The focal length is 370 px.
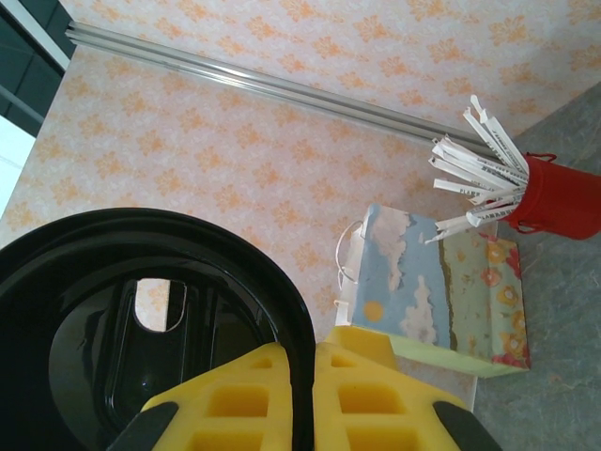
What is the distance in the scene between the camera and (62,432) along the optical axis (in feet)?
0.323

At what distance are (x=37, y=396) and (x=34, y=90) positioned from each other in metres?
3.720

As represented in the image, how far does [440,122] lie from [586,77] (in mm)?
263

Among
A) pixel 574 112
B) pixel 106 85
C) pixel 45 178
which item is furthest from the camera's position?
pixel 106 85

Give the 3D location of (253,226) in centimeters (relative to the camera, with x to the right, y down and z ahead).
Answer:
(-10.2, 0.9, 73.7)

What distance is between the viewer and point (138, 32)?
0.737 metres

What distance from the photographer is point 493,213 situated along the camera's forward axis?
47.2cm

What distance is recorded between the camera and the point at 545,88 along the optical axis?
60.6cm

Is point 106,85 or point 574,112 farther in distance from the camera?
point 106,85

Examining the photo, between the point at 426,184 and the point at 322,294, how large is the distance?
0.327m

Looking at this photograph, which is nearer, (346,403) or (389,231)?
(346,403)

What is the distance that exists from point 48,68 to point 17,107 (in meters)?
0.408

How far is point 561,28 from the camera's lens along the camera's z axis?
49.3 centimetres

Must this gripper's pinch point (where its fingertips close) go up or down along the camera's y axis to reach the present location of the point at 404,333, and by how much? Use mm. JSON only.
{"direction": "down", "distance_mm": 121}

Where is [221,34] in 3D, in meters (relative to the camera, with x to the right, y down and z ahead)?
(-0.156, -0.353, 0.685)

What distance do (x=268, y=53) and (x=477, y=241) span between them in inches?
20.32

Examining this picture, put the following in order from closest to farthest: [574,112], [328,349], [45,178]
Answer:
1. [328,349]
2. [574,112]
3. [45,178]

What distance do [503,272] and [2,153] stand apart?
3580 mm

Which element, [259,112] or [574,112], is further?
[259,112]

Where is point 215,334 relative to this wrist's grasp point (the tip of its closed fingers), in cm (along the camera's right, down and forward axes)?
(-2.6, -0.3, 1.2)

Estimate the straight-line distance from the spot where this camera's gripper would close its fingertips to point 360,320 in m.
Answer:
0.440

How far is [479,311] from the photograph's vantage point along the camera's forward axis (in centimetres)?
55.4

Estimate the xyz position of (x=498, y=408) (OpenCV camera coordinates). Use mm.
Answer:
(303, 290, 568)

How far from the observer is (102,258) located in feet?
0.311

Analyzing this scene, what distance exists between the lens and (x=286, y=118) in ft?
2.595

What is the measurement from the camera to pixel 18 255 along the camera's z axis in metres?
0.084

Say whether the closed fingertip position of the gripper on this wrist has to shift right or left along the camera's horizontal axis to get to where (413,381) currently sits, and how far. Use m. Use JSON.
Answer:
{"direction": "right", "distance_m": 0.021}
